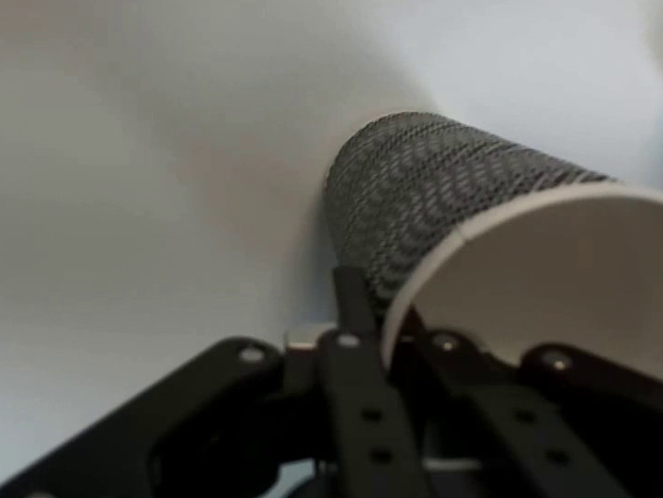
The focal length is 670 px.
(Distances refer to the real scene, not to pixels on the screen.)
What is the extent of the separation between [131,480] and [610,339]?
5.70 inches

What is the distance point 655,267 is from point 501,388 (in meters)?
0.084

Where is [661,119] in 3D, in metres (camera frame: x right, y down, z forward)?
(0.125, -0.050, 0.277)

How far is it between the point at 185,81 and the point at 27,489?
0.623ft

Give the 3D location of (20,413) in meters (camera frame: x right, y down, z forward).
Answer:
(-0.145, 0.077, 0.301)

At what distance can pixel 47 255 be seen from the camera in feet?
0.887

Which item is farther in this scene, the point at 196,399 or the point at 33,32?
the point at 33,32

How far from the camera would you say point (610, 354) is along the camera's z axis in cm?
19.4

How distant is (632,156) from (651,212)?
0.430 feet

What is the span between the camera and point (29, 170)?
25.5 centimetres

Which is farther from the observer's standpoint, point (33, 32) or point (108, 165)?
point (108, 165)

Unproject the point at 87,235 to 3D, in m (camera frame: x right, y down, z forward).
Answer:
(-0.101, -0.006, 0.269)

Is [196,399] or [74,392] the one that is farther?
[74,392]

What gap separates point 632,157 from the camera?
0.282 metres

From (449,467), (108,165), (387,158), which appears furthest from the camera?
(108,165)

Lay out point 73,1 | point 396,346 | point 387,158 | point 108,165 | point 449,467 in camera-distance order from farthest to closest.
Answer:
1. point 108,165
2. point 73,1
3. point 387,158
4. point 396,346
5. point 449,467

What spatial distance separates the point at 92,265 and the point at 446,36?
16.7 cm

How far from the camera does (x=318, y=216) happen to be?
0.905 feet

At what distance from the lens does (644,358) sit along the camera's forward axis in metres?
0.185

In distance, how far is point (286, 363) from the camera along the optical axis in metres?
0.129

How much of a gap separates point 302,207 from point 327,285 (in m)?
0.036

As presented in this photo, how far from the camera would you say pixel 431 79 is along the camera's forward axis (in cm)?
26.0

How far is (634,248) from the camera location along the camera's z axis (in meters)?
0.177
